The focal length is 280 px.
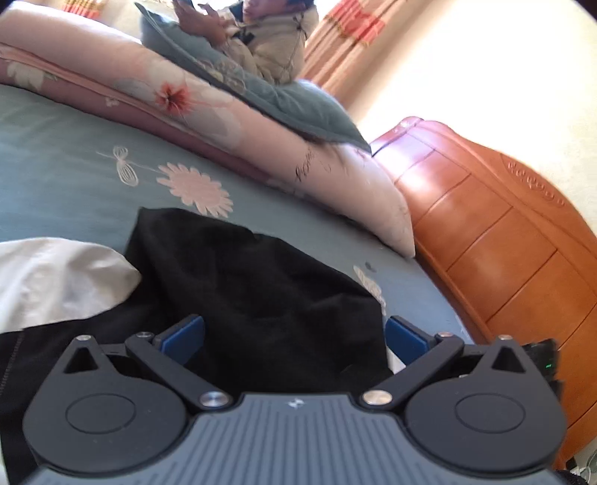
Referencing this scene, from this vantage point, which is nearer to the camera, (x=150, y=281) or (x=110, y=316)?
(x=110, y=316)

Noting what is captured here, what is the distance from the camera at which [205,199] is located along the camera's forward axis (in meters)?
0.434

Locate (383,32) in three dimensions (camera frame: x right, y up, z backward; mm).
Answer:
(734, 1848, -1717)

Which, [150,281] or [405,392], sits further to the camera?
[150,281]

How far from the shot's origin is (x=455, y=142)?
1159mm

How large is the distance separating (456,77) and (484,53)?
0.303 m

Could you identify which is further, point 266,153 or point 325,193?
point 325,193

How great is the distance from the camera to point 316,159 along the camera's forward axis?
63.2 centimetres

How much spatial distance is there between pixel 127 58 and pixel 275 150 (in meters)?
0.384

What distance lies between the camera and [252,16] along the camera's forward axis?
1.856 ft

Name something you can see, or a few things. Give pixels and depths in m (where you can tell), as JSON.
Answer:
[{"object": "beige jacket", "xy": [269, 44], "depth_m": 0.609}, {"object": "grey-blue pillow", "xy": [291, 104], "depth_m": 0.588}, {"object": "rolled pink floral quilt", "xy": [223, 123], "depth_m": 0.505}, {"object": "bed", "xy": [56, 179]}, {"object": "white garment", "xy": [56, 280]}]

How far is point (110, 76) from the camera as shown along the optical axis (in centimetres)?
36.9

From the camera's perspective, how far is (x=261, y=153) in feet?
1.855

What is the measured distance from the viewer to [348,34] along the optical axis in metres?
1.680

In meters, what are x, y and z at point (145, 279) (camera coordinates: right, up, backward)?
(-0.134, -0.025, -0.221)

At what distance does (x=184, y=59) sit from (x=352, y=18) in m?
1.919

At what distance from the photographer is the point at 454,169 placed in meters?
1.096

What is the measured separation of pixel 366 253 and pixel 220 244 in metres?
0.538
